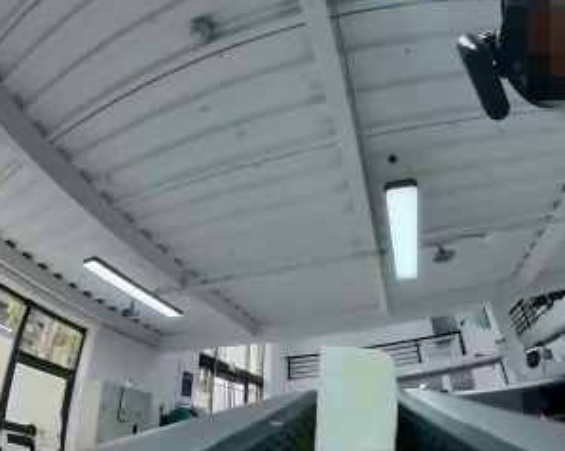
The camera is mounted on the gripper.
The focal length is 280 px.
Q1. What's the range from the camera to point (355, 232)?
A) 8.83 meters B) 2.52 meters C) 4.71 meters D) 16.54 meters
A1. B) 2.52 meters

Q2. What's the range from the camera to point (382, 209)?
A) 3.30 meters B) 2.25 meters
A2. B) 2.25 meters

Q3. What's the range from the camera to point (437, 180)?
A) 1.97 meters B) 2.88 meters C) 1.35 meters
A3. A) 1.97 meters

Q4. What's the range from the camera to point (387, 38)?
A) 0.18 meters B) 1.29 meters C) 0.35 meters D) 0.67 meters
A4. B) 1.29 meters

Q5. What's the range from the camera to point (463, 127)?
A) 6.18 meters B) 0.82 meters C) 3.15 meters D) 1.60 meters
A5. D) 1.60 meters

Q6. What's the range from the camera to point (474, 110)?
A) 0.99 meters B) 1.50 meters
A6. B) 1.50 meters

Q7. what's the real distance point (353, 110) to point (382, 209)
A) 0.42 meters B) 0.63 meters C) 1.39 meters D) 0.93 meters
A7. D) 0.93 meters

